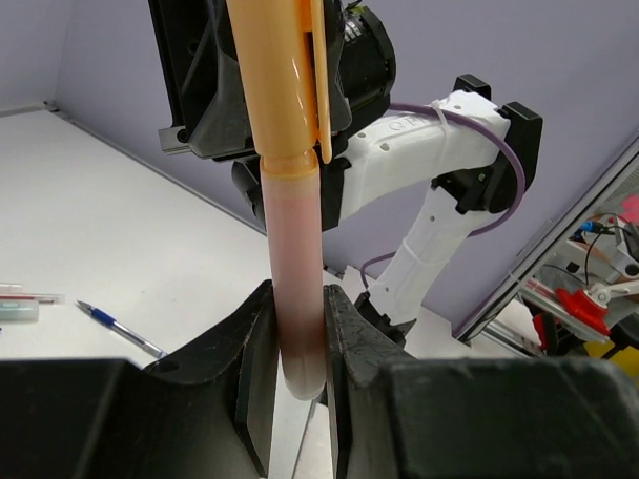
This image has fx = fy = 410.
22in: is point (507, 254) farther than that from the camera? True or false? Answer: true
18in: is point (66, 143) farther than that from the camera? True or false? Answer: true
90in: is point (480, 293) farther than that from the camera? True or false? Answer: false
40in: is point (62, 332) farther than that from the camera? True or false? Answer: false
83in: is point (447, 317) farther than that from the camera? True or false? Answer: false
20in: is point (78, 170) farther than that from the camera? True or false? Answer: true
